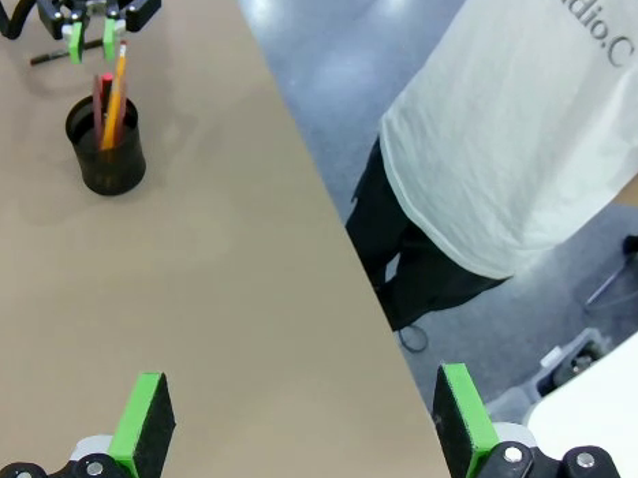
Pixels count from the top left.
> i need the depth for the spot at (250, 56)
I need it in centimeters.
70.6 centimeters
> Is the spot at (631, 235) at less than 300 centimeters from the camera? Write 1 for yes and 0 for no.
1
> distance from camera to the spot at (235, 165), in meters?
0.620 meters
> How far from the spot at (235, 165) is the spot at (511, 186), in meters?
0.348 meters
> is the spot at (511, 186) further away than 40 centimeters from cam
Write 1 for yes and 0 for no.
1
